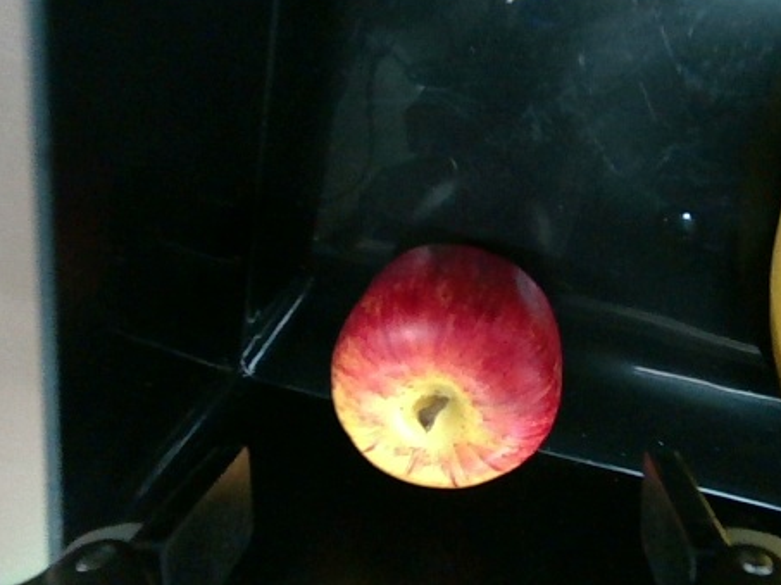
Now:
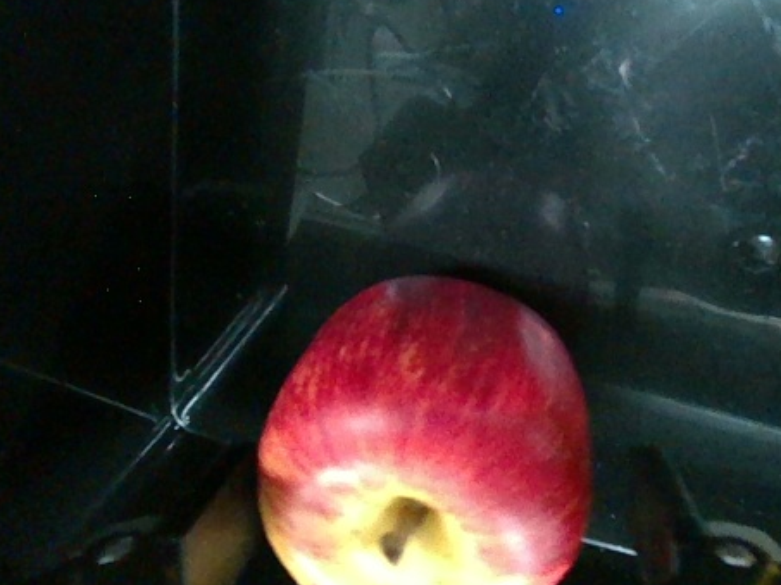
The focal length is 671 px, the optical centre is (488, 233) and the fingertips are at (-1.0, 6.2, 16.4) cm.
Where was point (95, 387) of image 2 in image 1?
[192, 349]
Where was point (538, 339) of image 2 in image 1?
[527, 285]
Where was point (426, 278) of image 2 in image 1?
[448, 245]
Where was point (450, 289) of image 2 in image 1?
[466, 250]
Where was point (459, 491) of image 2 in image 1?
[473, 375]
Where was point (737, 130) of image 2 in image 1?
[662, 140]
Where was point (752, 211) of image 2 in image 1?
[675, 196]
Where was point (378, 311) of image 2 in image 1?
[419, 261]
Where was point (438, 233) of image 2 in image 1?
[454, 216]
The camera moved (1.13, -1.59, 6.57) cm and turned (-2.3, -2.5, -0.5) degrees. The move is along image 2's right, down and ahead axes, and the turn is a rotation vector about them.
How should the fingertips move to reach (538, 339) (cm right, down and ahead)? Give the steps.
In image 1: (527, 285)
Lens distortion: small
Without the rotation = (527, 285) rotated by (2.3, 2.5, 0.5) degrees = (556, 259)
Shift in y = 259 - 339 = -80 px
Pixels from centre = 259 - 233 = 26 px
Depth = (focal length * move down - pixels from centre * move ahead) / shift = (671 * (-1.59) - 26 * 6.57) / (-80) = (-1066.89 - 170.82) / (-80) = -1237.71 / (-80) = 15.5 cm
Right of the camera = (x - centre x) * depth / focal length = (538 - 488) * 15.5 / 671 = 1.2 cm
Down from the camera = (y - centre y) * depth / focal length = (339 - 233) * 15.5 / 671 = 2.4 cm
Offset = (right, down, depth) - fingertips = (1.2, 2.4, 15.5) - (-1.0, 6.2, 16.4) = (2.2, -3.8, -0.9) cm
Between the fingers? no
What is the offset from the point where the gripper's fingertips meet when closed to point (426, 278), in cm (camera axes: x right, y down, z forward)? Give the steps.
In image 1: (448, 245)
Lens distortion: small
Without the rotation = (448, 245) rotated by (2.3, 2.5, 0.5) degrees = (477, 218)
Shift in y = 218 - 278 = -60 px
Pixels from centre = 218 - 233 = -15 px
Depth = (focal length * move down - pixels from centre * move ahead) / shift = (671 * (-1.59) - (-15) * 6.57) / (-60) = (-1066.89 - (-98.55)) / (-60) = -968.34 / (-60) = 16.1 cm
Right of the camera = (x - centre x) * depth / focal length = (426 - 488) * 16.1 / 671 = -1.5 cm
Down from the camera = (y - centre y) * depth / focal length = (278 - 233) * 16.1 / 671 = 1.1 cm
Offset = (right, down, depth) - fingertips = (-1.5, 1.1, 16.1) - (-1.0, 6.2, 16.4) = (-0.5, -5.1, -0.3) cm
Between the fingers? no
